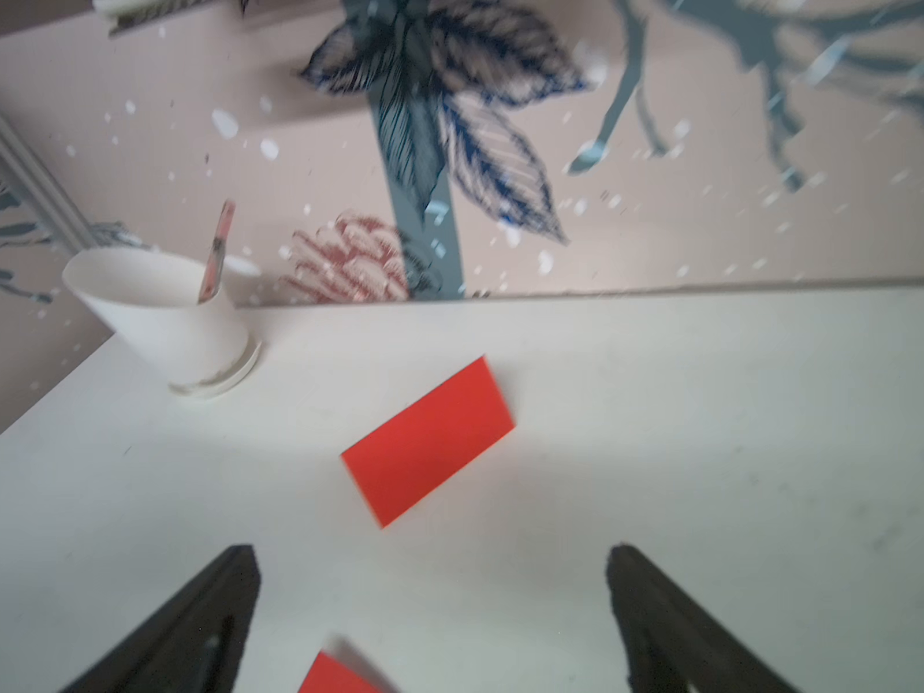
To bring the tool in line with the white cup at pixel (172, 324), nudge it left.
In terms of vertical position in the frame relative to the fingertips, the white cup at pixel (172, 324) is further up.
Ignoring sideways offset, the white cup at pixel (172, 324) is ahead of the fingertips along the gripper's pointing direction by 12.4 inches.
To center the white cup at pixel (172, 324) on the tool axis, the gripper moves 10.9 inches to the left and 3.2 inches down.
